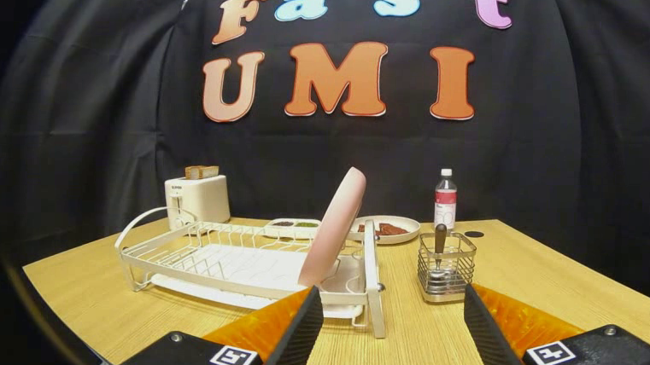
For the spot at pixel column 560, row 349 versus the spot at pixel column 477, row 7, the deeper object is the spot at pixel column 477, row 7.
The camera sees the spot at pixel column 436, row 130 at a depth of 83.4 centimeters.
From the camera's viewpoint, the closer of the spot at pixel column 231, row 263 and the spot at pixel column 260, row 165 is the spot at pixel column 231, row 263.
